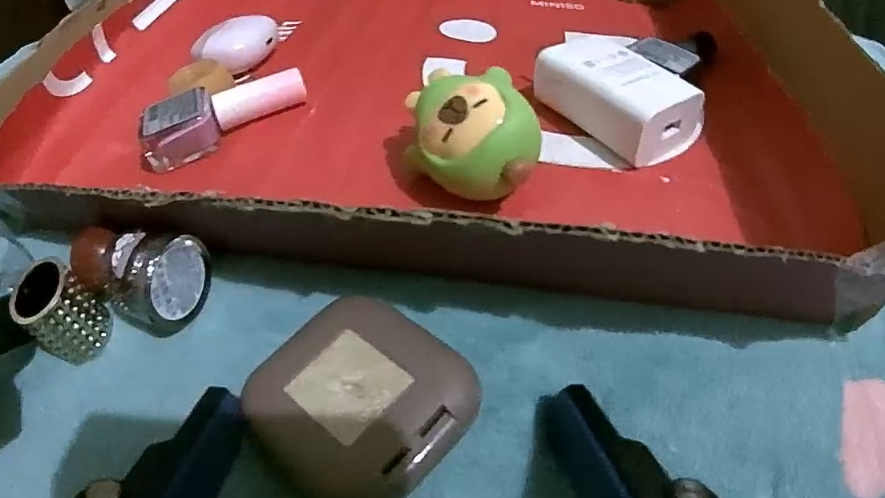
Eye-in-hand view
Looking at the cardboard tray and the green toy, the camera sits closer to the cardboard tray.
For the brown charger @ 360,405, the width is 4.7 centimeters.
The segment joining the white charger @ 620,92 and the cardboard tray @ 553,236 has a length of 9.2 centimeters.
